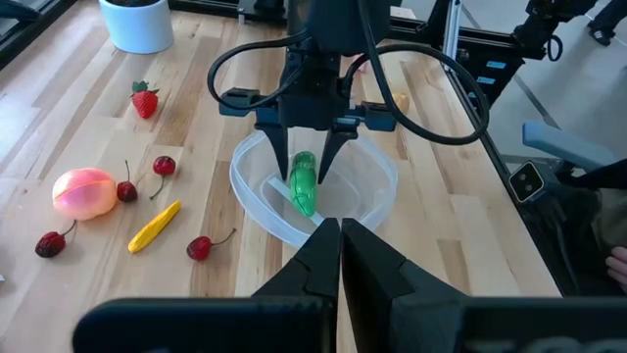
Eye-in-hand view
From the camera's perspective, if the gripper moves sideways to knock the yellow pepper @ (153, 228) aside, is the gripper side closest to the yellow pepper @ (153, 228) its left or right? Left
If you stuck a marker halfway between the strawberry @ (144, 97) and the green pepper @ (304, 184), which side of the marker would the strawberry @ (144, 97) be on, right or left? Left
One person says the yellow pepper @ (153, 228) is left of the green pepper @ (304, 184) in the camera view; another says right. Which word did the mistaken person use: left or right? Right
